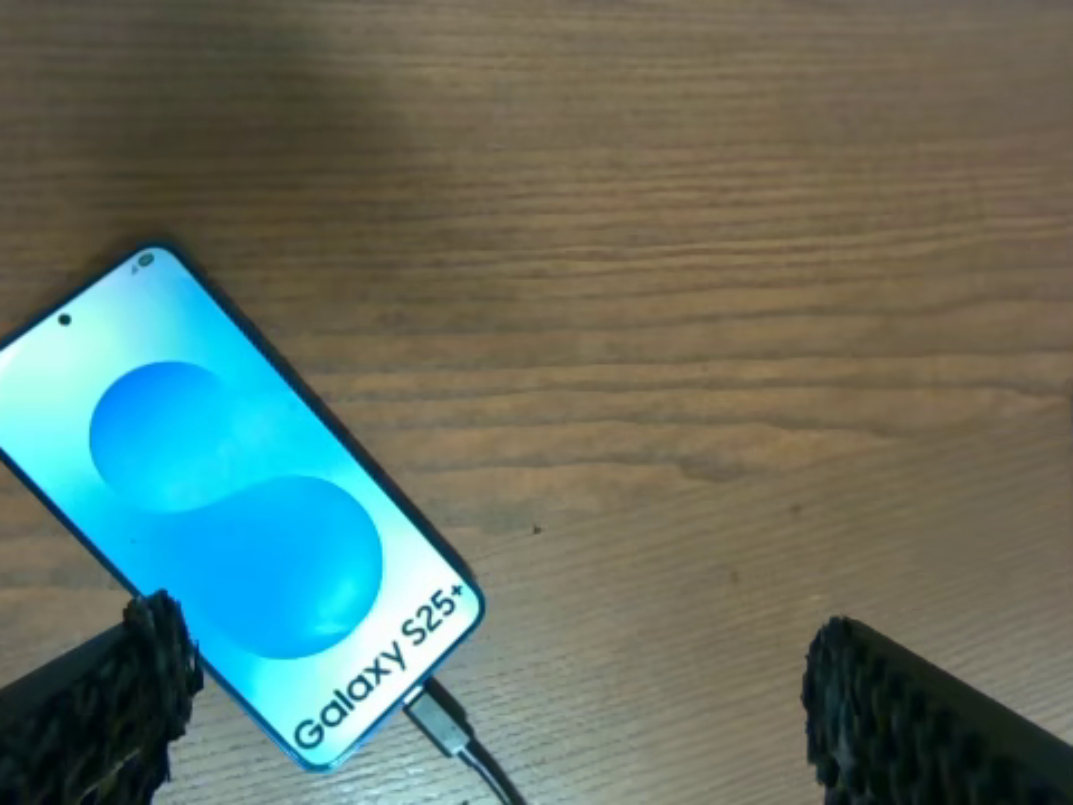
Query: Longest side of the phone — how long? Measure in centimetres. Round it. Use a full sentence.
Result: In real life, the phone is about 16 centimetres long.
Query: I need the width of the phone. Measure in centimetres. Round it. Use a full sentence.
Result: Width-wise, the phone comes in at 8 centimetres.
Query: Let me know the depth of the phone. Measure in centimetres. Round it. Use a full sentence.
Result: Seen from the camera, the phone lies at a depth of 22 centimetres.
